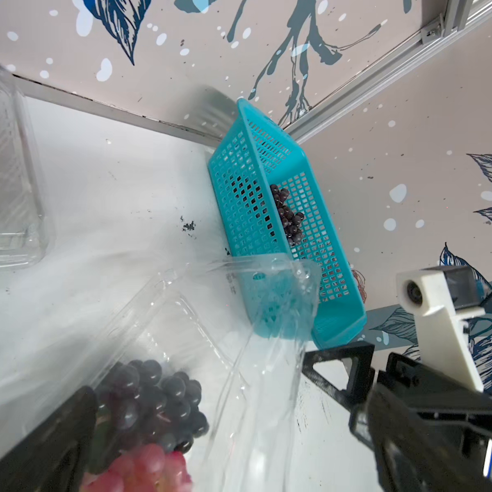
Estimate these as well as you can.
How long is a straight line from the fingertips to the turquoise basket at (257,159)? ~0.313 metres
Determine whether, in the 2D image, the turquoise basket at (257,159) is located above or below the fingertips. above
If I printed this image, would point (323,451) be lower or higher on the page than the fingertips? lower
